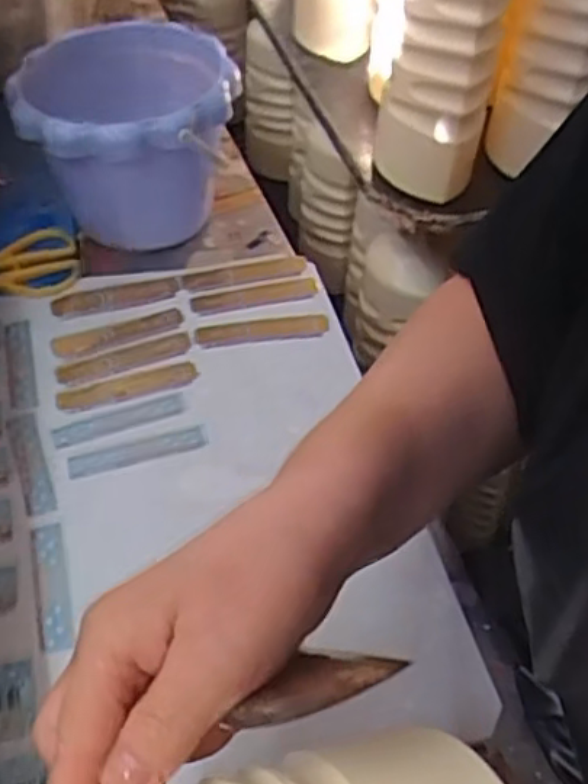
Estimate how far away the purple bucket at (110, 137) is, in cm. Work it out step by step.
Edge pixels: (5, 94), (240, 94)
True span ≈ 17.9 cm
Span in the image = 240 − 5 = 235 px
Focal length ≈ 840 px
Distance from the camera = focal length × true span ÷ span in the image = 840 × 17.9 ÷ 235 = 64.0 cm
